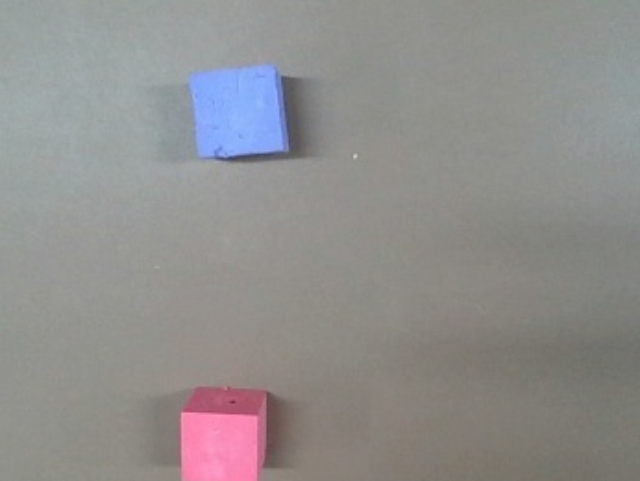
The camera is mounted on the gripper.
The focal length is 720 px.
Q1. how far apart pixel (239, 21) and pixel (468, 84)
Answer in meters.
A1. 0.183

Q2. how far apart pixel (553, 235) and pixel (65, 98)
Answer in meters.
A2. 0.403

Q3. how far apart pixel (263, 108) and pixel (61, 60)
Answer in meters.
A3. 0.178

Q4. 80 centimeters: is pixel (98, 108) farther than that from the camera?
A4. Nope.

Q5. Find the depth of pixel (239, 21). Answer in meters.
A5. 0.568

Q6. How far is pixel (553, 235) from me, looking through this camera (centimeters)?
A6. 57.7

